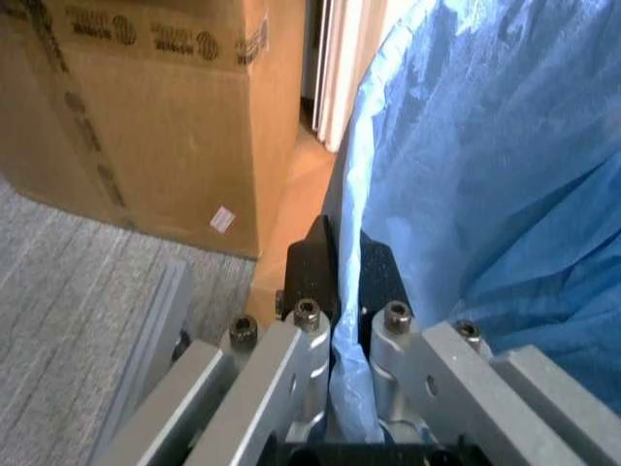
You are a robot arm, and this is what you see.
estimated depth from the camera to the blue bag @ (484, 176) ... 0.211 m
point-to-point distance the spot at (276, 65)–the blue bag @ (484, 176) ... 0.370 m
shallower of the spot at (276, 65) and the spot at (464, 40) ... the spot at (464, 40)
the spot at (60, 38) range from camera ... 0.396 m
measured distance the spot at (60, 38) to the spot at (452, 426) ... 0.522 m
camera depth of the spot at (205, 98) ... 0.419 m
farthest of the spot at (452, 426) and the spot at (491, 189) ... the spot at (491, 189)
